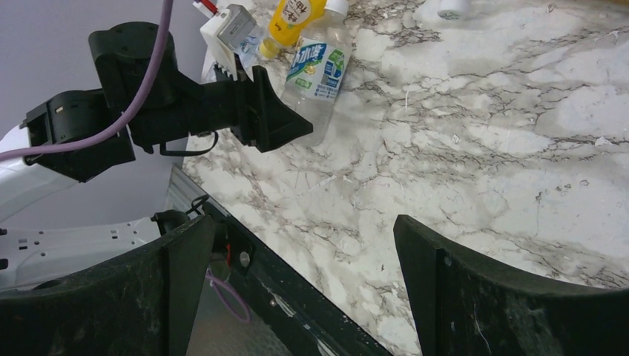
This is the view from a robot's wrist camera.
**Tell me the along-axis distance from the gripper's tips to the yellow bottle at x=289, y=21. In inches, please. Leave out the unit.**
15.7

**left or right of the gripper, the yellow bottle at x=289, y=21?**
left

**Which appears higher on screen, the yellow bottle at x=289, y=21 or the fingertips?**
the yellow bottle at x=289, y=21

